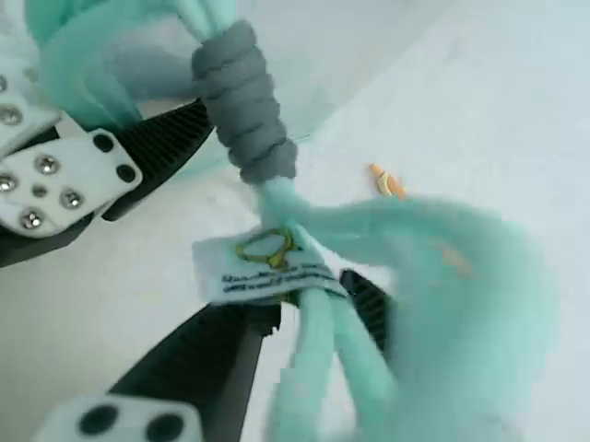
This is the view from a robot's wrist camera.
- camera-to-point (354, 168) distance: 34.2 centimetres.
- point (530, 384) distance from lens: 33.6 centimetres.
- distance camera to point (487, 200): 35.8 centimetres.
- point (555, 386) distance from viewpoint: 34.0 centimetres.
- point (542, 162) z distance from camera: 37.4 centimetres.
